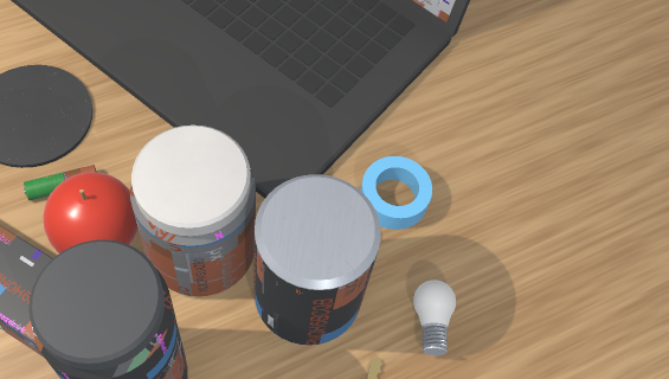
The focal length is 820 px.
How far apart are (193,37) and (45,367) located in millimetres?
277

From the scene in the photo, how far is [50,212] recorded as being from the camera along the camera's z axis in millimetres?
533

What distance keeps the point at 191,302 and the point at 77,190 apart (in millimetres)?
108

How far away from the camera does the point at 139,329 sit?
1.317 feet

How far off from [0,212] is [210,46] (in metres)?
0.203

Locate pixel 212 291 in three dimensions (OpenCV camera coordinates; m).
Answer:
(-0.083, 0.069, 0.557)

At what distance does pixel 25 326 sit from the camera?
505 millimetres

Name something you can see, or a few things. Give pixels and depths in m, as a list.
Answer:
- jar [195,209]: 0.476 m

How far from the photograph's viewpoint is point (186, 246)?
0.488m

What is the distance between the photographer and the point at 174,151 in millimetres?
493

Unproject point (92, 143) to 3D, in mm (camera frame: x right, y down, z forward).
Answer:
(-182, -34, 616)

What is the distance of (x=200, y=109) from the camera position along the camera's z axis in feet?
2.047

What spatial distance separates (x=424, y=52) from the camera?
2.191 feet

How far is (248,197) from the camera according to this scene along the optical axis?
497 millimetres
